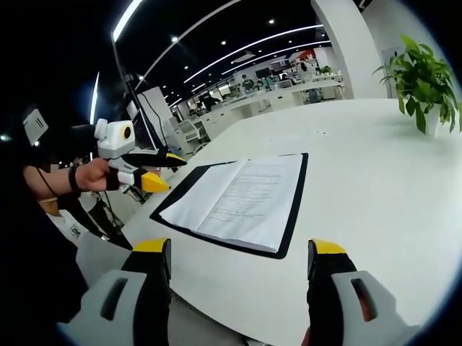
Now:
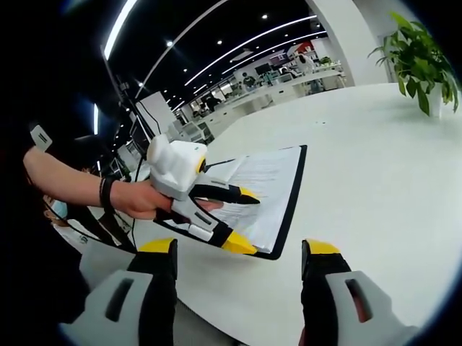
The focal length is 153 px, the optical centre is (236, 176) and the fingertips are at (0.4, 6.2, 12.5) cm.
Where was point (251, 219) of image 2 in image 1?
[257, 219]
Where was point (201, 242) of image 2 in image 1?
[201, 240]
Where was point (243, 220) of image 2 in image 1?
[248, 220]
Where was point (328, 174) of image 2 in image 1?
[328, 182]
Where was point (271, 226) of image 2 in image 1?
[276, 227]
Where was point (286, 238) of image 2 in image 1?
[291, 238]
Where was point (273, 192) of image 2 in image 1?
[278, 195]
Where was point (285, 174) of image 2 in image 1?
[288, 179]
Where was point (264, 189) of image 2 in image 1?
[268, 192]
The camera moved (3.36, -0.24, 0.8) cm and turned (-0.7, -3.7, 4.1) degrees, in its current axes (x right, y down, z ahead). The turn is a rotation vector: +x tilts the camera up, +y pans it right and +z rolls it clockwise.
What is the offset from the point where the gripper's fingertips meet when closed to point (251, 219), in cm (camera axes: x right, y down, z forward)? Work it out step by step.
Match in image 1: (257, 219)
Lens distortion: small
With the camera's turn undone = (257, 219) rotated by (0.7, 3.7, -4.1) degrees = (270, 216)
Parallax in x = 270 - 251 = 19 px
Pixels from centre = 270 - 236 = 34 px
Depth = (focal length * move right - pixels from centre * move ahead) / parallax = (153 * 3.36 - 34 * 0.8) / 19 = (514.08 - 27.2) / 19 = 486.88 / 19 = 25.6 cm
Right of the camera: about 2.6 cm
Down from the camera: about 7.5 cm
From the fingertips = (right, down, depth) - fingertips = (2.6, 7.5, 25.6) - (0.4, 6.2, 12.5) = (2.2, 1.3, 13.1) cm
Would the fingertips close on that exact spot? no
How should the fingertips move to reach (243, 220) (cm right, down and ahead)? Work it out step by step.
Match in image 1: (248, 220)
Lens distortion: small
With the camera's turn undone = (248, 220) rotated by (0.7, 3.7, -4.1) degrees = (261, 217)
Parallax in x = 261 - 243 = 18 px
Pixels from centre = 261 - 236 = 25 px
Depth = (focal length * move right - pixels from centre * move ahead) / parallax = (153 * 3.36 - 25 * 0.8) / 18 = (514.08 - 20) / 18 = 494.08 / 18 = 27.4 cm
Right of the camera: about 1.2 cm
Down from the camera: about 8.2 cm
From the fingertips = (right, down, depth) - fingertips = (1.2, 8.2, 27.4) - (0.4, 6.2, 12.5) = (0.8, 2.0, 14.9) cm
Would the fingertips close on that exact spot? no
